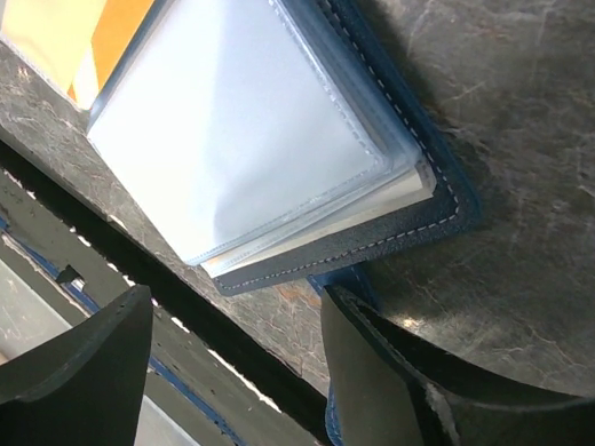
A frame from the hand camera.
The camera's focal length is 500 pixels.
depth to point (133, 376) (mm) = 115
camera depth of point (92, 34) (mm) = 127
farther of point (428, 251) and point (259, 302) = point (259, 302)
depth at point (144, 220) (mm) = 196
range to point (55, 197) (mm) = 243
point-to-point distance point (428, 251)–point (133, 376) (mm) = 78
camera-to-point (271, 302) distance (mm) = 176
